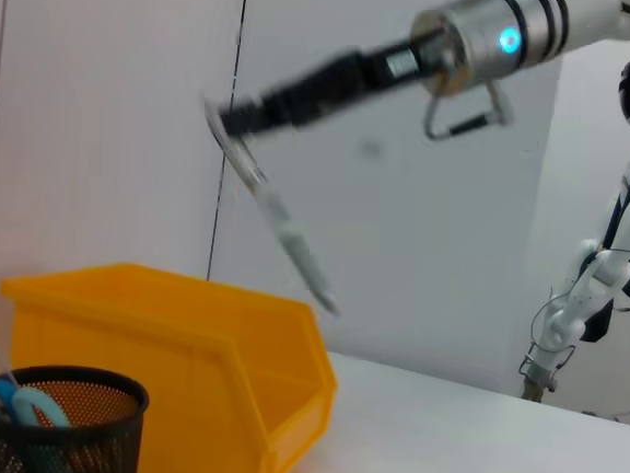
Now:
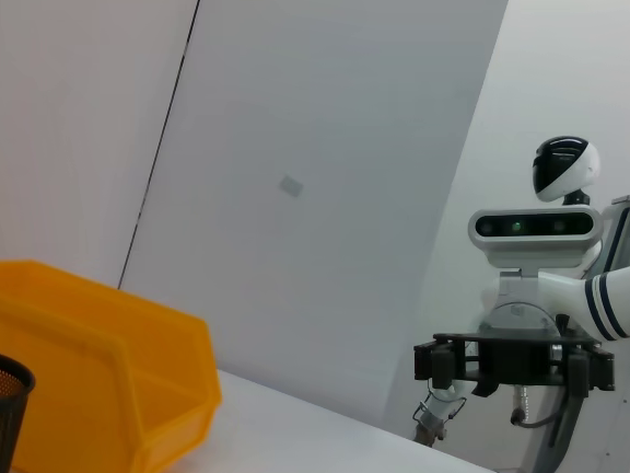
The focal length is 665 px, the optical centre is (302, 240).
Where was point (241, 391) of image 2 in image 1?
[349, 370]
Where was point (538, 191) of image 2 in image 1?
[628, 116]
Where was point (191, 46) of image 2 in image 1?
[247, 15]
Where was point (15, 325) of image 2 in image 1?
[117, 335]
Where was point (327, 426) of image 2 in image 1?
[447, 398]
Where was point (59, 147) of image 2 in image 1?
[130, 141]
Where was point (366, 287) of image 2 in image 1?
[468, 245]
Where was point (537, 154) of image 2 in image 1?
[622, 77]
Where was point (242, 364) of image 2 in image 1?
[344, 341]
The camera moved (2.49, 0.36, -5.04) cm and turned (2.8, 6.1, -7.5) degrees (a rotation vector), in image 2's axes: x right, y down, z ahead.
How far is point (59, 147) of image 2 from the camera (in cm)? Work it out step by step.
In image 1: (130, 141)
Lens distortion: small
With the camera's turn undone = (130, 141) rotated by (-2.8, -6.1, 7.5) degrees = (67, 144)
Parallax in x = 67 - 59 = 8 px, too small to triangulate
Estimated depth ≈ 71.8 cm
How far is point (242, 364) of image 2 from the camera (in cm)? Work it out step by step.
In image 1: (344, 341)
Lens distortion: small
With the camera's turn undone = (344, 341) rotated by (-2.8, -6.1, 7.5) degrees = (258, 374)
Parallax in x = 258 - 242 = 16 px
Pixels from centre = 258 - 302 = -44 px
Depth = (focal length × move right - pixels from centre × move ahead) / parallax = (665 × 2.49 - (-44) × (-5.04)) / 16 = (1655.85 - 221.76) / 16 = 1434.09 / 16 = 89.6 cm
